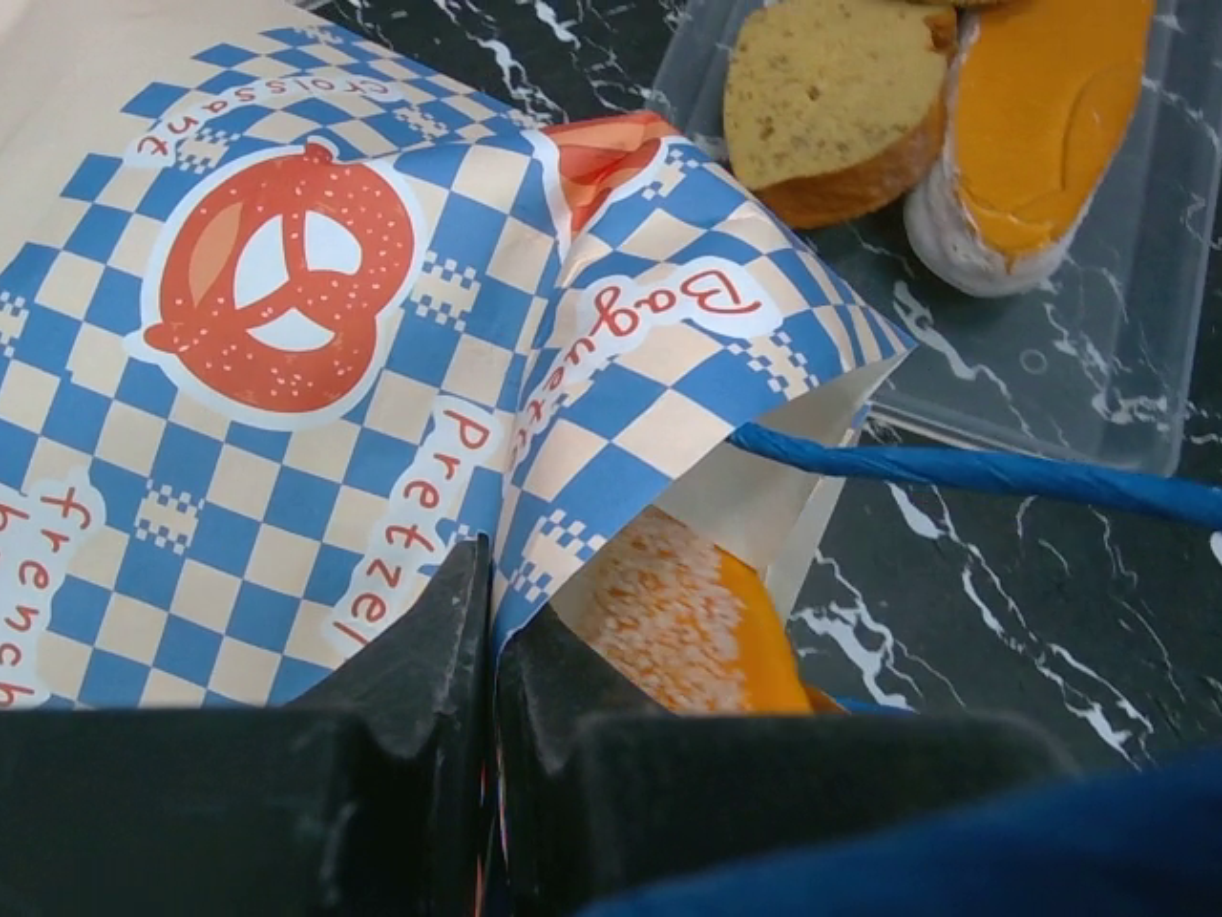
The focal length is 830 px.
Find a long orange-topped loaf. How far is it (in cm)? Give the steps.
Pixel: (1047, 75)
Opposite edges: (950, 113), (1111, 162)
Size in the image = sqrt((1111 - 950)^2 + (162 - 113)^2) = 168 px
True size: about 6.4 cm
Depth = focal length * true size / size in the image = 830 * 6.4 / 168 = 31.6 cm
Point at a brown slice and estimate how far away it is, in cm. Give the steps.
Pixel: (839, 67)
Opposite edges: (724, 114), (944, 114)
Size in the image = 944 - 724 = 220 px
True size: about 8.7 cm
Depth = focal length * true size / size in the image = 830 * 8.7 / 220 = 32.8 cm
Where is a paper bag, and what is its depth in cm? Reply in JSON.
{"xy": [197, 325], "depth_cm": 18.3}
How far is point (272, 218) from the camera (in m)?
0.184
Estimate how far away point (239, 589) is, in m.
0.175
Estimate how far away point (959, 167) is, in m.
0.324
